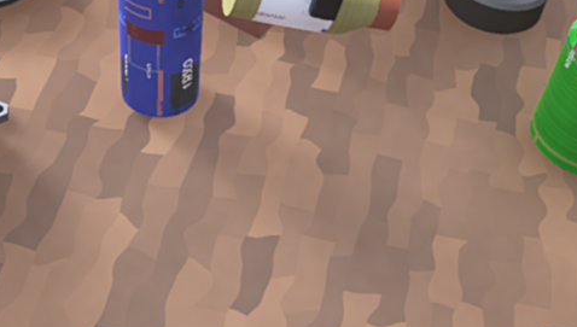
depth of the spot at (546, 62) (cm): 81
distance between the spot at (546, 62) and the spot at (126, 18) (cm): 39
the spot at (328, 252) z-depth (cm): 64
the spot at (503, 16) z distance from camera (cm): 81
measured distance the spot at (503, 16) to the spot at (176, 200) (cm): 36
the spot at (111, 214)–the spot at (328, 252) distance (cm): 16
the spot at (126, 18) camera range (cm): 64
